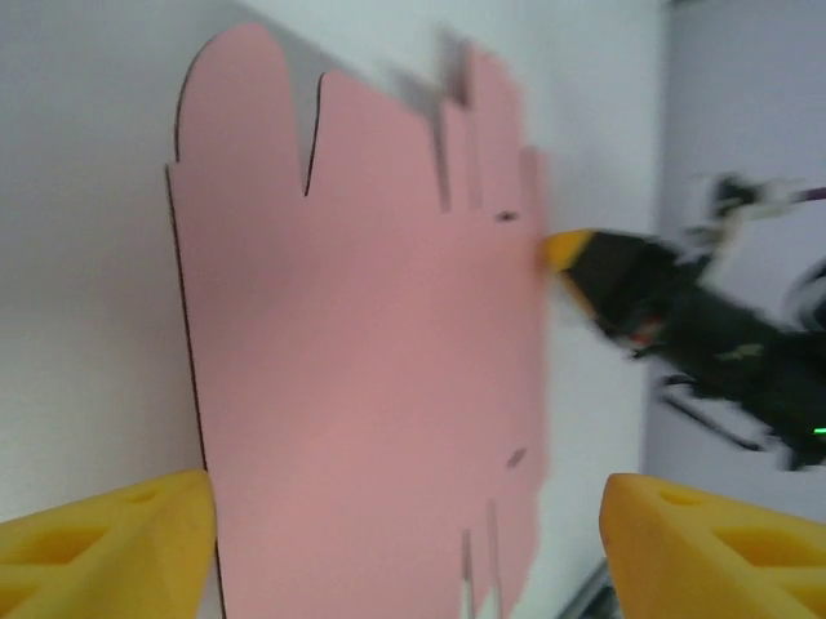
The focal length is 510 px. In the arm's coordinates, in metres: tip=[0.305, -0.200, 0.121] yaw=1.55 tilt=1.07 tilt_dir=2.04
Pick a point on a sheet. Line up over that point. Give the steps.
Sheet: pixel (362, 374)
Where the gripper would land: (134, 423)
Gap right in the picture ≈ 0.100 m
Gap up in the picture ≈ 0.001 m
Picture right, in the arm's axes = (cos(yaw), sin(yaw)) = (cos(1.55), sin(1.55)) = (0.021, 1.000)
Picture up, in the arm's axes = (-sin(yaw), cos(yaw)) = (-1.000, 0.021)
Move = gap right × picture right + gap up × picture up = 0.100 × (0.021, 1.000) + 0.001 × (-1.000, 0.021) = (0.001, 0.100) m
Goal = tip + move = (0.305, -0.200) + (0.001, 0.100) = (0.306, -0.100) m
Distance to move = √(0.001² + 0.100²) = 0.100 m
Already lined up (within 0.02 m)? 0.100 ≥ 0.02, so no
